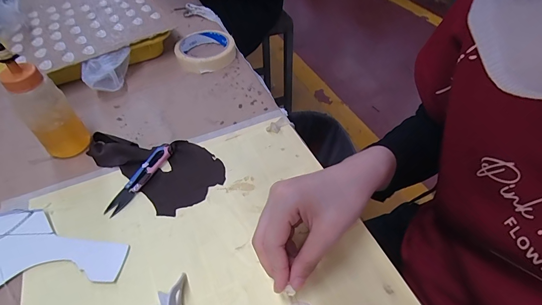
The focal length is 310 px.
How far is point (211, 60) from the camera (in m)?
0.512
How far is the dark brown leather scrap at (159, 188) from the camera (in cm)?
37.2
